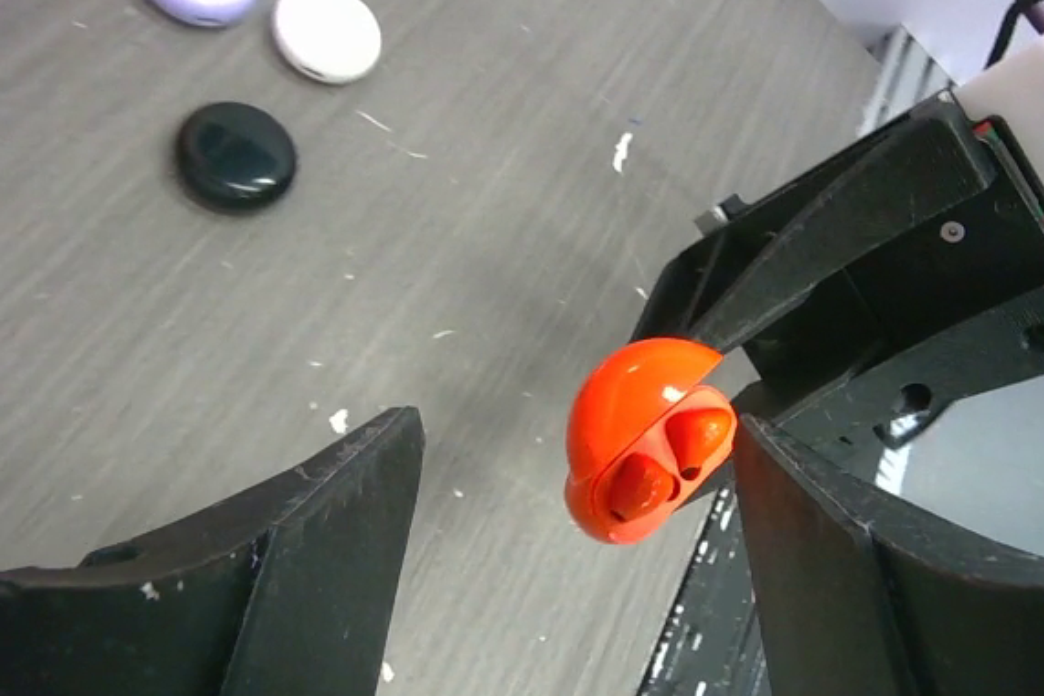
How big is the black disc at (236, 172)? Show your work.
Actual span ≈ 4.7 cm
Edges: (236, 103), (236, 212)
Span in pixels = 212 − 103 = 109 px
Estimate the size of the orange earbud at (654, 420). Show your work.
Actual span ≈ 5.0 cm
Edges: (568, 507), (720, 356)
Span in pixels = √((720 − 568)² + (507 − 356)²) = 214 px
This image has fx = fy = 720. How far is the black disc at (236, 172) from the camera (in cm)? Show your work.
Distance = focal length × actual span / span in pixels = 720 × 4.7 / 109 = 31.0 cm
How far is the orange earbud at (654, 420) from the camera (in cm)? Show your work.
Distance = focal length × actual span / span in pixels = 720 × 5.0 / 214 = 16.8 cm
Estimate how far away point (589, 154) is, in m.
0.423
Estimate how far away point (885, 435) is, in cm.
47.3
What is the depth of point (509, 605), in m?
0.327
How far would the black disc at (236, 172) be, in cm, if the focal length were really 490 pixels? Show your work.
Distance = focal length × actual span / span in pixels = 490 × 4.7 / 109 = 21.1 cm
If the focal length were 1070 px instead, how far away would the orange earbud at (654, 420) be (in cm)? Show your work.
Distance = focal length × actual span / span in pixels = 1070 × 5.0 / 214 = 25.0 cm
